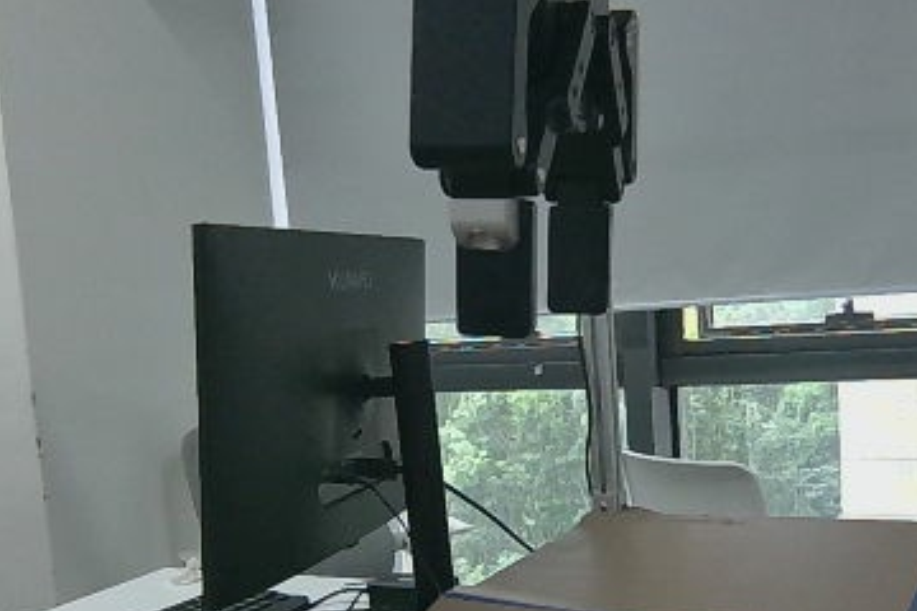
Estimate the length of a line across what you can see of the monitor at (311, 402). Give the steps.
Actual size ≈ 31.6 cm
Edges: (308, 230), (314, 566)
Size in the image = √((314 - 308)² + (566 - 230)²) = 336 px
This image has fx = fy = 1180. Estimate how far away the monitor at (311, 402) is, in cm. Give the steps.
Distance from the camera = focal length × actual size / size in the image = 1180 × 31.6 / 336 = 111.0 cm
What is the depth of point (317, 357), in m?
1.12
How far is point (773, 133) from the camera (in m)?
2.46
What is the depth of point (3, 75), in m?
2.14
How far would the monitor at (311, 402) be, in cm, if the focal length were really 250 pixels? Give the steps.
Distance from the camera = focal length × actual size / size in the image = 250 × 31.6 / 336 = 23.5 cm
